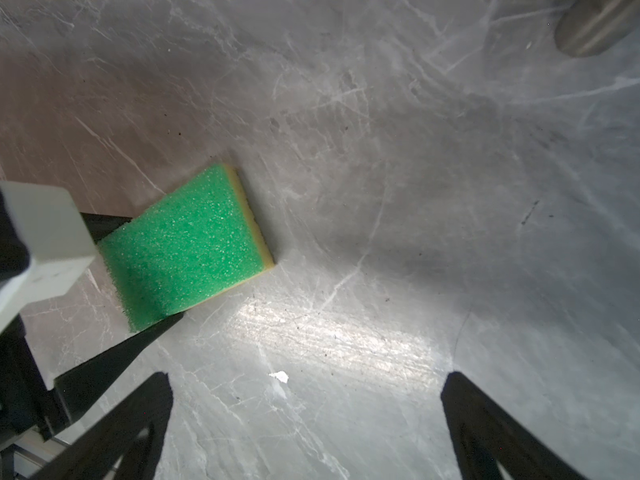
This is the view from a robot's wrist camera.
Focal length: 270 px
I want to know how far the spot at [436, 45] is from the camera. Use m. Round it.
About 0.14 m.
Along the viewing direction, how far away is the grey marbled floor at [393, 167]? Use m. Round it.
About 0.15 m.
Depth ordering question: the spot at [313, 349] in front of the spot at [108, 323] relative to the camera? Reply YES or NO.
YES.
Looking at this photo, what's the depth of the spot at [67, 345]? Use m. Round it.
About 0.24 m.
